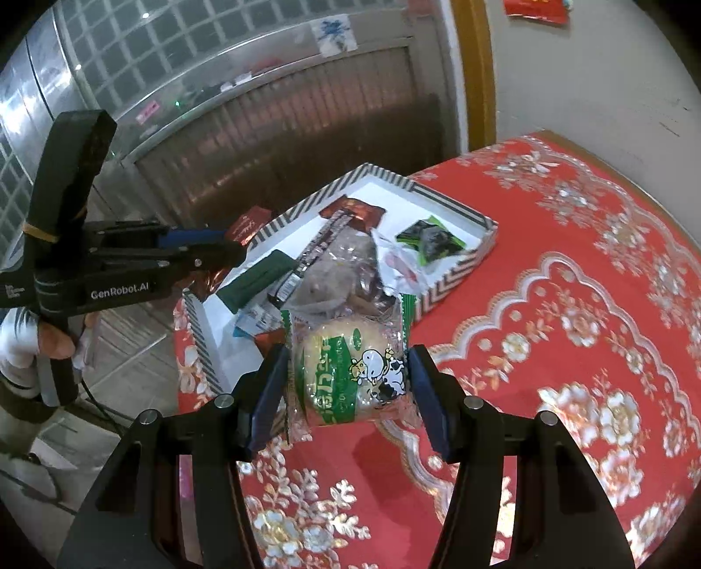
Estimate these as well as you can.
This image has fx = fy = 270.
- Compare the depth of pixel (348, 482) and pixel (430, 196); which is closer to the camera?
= pixel (348, 482)
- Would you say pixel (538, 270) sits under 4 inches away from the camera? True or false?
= False
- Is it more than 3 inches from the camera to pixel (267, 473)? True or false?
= True
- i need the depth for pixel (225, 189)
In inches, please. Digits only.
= 18.8
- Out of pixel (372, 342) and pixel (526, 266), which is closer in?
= pixel (372, 342)
